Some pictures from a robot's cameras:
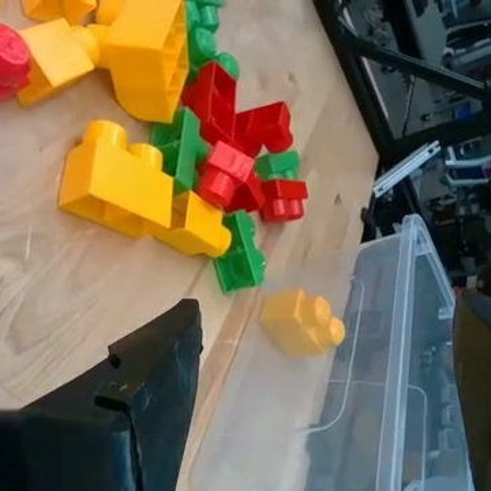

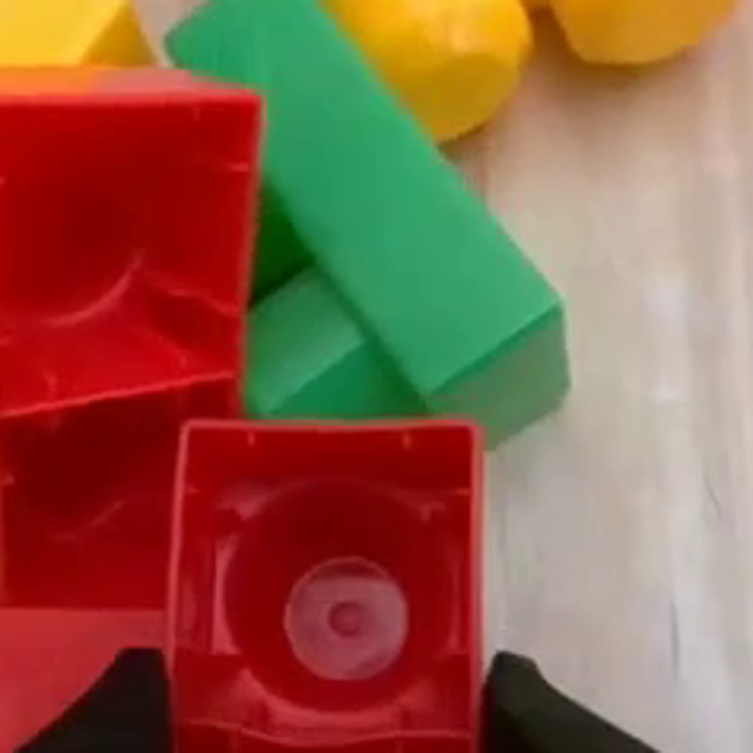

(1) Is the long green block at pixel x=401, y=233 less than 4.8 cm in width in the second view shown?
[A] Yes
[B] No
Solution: A
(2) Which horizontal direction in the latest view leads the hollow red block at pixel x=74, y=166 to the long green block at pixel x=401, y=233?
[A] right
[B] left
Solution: A
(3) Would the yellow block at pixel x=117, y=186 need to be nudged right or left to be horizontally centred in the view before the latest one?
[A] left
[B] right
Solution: B
